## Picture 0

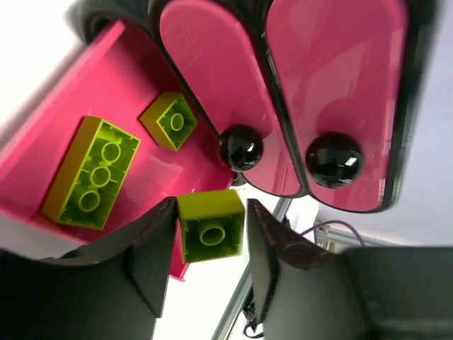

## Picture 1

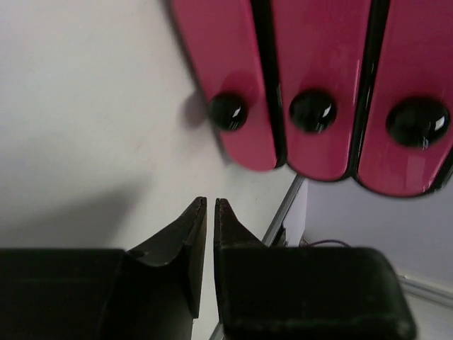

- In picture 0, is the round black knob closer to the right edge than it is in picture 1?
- No
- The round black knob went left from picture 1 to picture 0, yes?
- Yes
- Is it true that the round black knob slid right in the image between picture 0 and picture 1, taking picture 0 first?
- Yes
